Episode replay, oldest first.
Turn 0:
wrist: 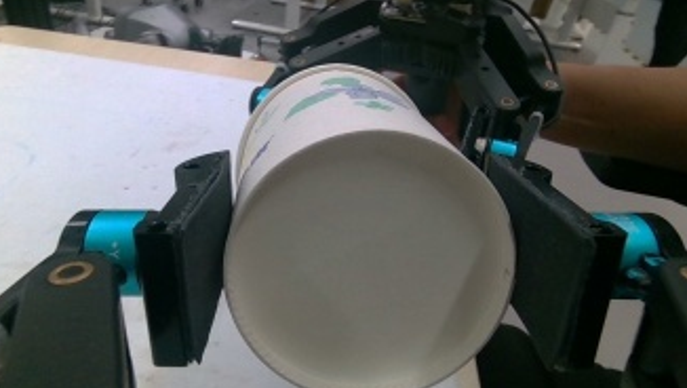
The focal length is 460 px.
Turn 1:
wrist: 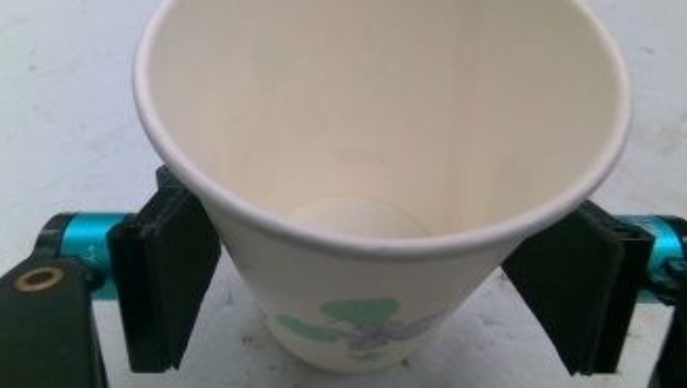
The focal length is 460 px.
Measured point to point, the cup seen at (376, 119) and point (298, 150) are 2 centimetres apart.
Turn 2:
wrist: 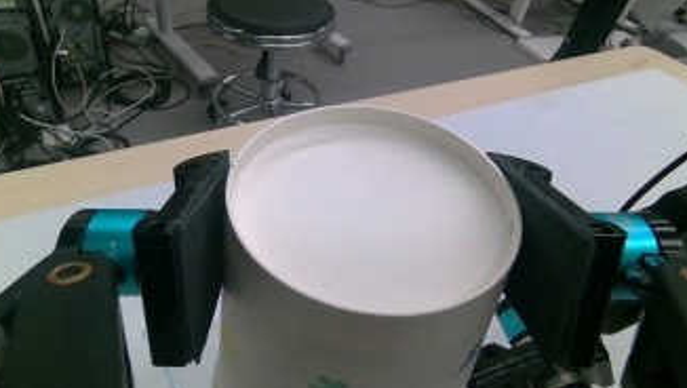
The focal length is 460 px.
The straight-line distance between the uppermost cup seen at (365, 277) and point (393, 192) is 2 centimetres.
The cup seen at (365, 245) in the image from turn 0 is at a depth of 9 centimetres.
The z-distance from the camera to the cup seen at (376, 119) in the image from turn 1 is 10 centimetres.
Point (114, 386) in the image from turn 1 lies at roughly 11 centimetres from the camera.
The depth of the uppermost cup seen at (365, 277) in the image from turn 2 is 8 centimetres.
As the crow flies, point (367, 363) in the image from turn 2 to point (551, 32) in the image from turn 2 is 262 centimetres.
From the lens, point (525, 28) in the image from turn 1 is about 8 centimetres away.
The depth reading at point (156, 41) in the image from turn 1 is 6 centimetres.
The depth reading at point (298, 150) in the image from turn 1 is 10 centimetres.
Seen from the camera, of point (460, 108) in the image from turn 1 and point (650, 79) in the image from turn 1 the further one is point (650, 79) in the image from turn 1.
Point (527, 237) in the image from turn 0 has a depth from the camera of 9 centimetres.
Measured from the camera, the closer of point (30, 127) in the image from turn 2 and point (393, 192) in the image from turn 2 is point (393, 192) in the image from turn 2.
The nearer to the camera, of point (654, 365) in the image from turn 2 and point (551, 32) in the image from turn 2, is point (654, 365) in the image from turn 2.
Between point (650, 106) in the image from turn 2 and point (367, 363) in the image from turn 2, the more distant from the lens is point (650, 106) in the image from turn 2.
